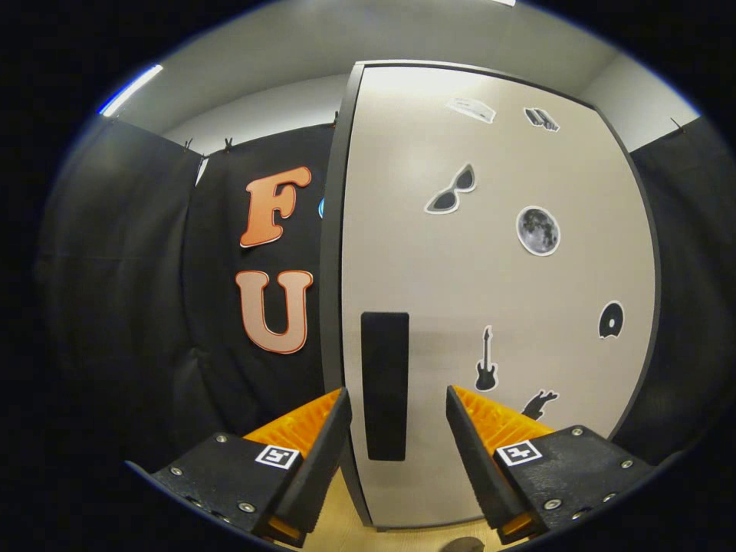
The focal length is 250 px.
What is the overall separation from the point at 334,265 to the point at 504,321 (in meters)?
0.119

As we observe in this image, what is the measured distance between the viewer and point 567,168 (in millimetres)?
145

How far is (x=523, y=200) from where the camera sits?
0.487 ft

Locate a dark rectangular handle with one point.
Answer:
(385, 386)

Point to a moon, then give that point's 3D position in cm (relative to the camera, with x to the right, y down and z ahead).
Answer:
[537,230], at (11.9, -3.9, 14.6)

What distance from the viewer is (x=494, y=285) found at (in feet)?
0.484

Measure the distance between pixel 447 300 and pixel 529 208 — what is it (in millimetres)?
99

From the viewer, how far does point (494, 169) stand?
152mm

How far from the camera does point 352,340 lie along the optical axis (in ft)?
0.543

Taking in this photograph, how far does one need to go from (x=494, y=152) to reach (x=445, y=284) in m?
0.125

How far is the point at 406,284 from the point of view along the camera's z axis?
0.155 metres

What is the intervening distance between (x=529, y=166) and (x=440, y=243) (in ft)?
0.357

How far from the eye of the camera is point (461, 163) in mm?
156

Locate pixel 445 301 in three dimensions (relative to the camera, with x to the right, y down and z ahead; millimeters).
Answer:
(48, 18, 151)

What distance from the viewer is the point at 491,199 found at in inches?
5.97

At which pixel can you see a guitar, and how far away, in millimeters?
(487, 360), 144 millimeters

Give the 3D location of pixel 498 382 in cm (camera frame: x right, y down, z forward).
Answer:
(8.8, 8.4, 14.2)
